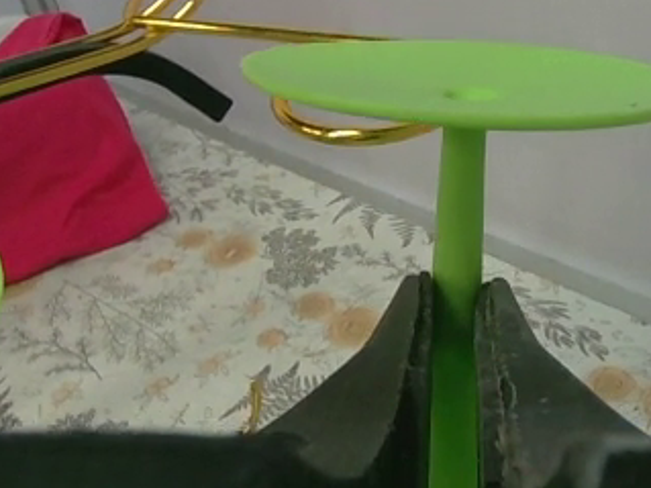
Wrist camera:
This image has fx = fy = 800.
[request] Camera distance of point x=52, y=276? (Unit: inches) No need to be exact. Format: JSON
[reply] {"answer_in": 26}
[request] Seen from the camera, which is farther off, point x=47, y=76 or point x=362, y=391? Format: JSON
[reply] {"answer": "point x=47, y=76"}
[request] What is the depth value of point x=125, y=33? (Unit: inches) No need to be exact. Format: JSON
[reply] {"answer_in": 11}
[request] How far does the camera sit from point x=215, y=152? (Unit: inches) No need to be exact. Format: JSON
[reply] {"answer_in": 31}
[request] Camera distance of point x=374, y=254? (Unit: inches) No need to be exact. Format: JSON
[reply] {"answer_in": 24}
[request] How far does point x=598, y=366 lie from the point of view of this shot? (Unit: inches) No need to be exact. Format: JSON
[reply] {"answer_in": 19}
